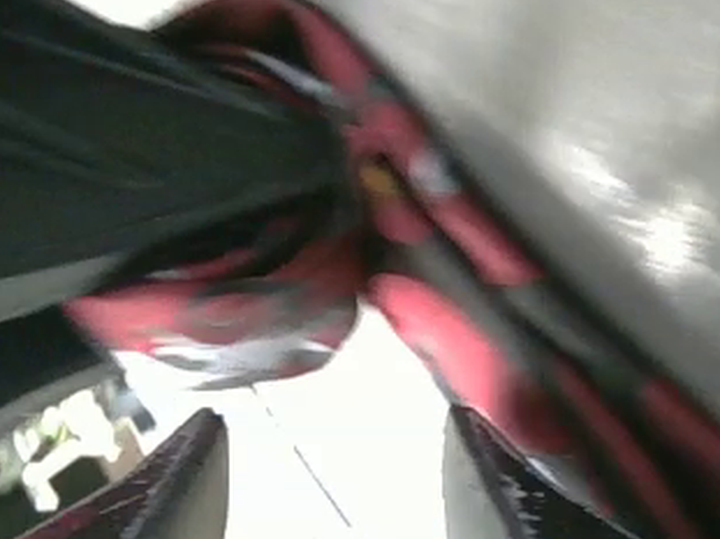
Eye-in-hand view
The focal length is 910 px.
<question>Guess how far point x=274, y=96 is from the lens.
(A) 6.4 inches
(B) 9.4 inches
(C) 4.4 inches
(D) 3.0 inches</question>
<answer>A</answer>
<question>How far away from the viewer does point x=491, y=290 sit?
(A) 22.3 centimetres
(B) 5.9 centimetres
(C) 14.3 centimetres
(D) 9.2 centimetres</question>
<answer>C</answer>
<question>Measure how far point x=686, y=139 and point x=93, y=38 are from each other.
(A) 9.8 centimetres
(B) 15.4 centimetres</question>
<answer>A</answer>
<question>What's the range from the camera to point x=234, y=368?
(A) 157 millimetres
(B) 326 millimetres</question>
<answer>A</answer>
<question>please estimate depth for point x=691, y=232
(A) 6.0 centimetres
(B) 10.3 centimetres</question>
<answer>B</answer>
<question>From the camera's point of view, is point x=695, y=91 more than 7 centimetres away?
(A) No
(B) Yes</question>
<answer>B</answer>
